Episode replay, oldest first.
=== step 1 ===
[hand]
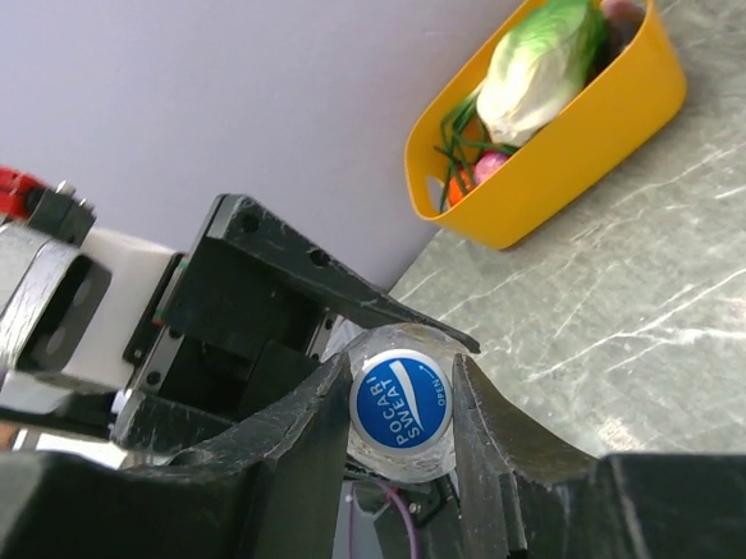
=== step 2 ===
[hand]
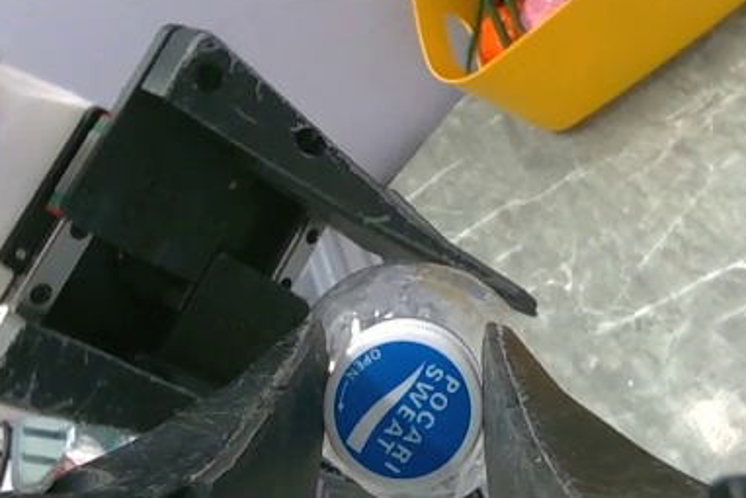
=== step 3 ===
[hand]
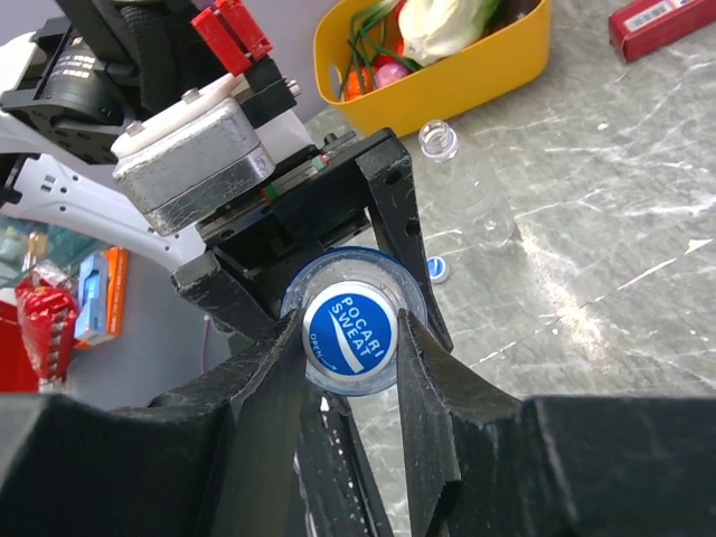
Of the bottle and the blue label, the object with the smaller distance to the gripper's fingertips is the blue label.
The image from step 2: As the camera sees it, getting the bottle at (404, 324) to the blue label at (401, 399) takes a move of 0.1 cm to the left, 1.3 cm down and 0.1 cm back.
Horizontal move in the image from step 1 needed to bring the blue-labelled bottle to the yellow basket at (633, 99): right.
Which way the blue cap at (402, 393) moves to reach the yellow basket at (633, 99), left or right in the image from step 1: right.
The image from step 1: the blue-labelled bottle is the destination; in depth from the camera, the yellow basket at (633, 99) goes closer
